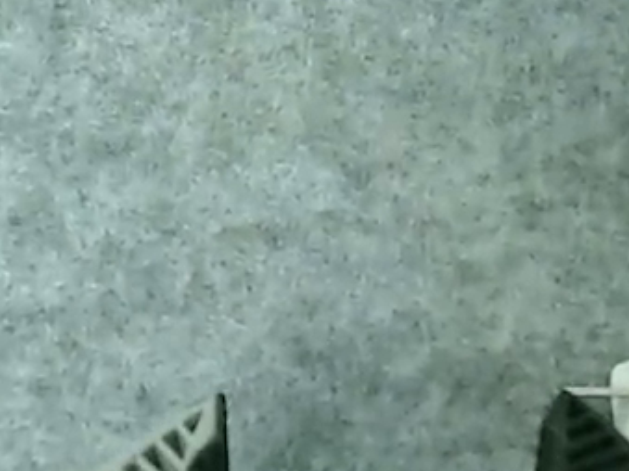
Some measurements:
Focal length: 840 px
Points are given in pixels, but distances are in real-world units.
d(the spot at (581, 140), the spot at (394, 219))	0.043 m.
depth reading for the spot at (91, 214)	0.164 m.
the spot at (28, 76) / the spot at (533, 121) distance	0.104 m.
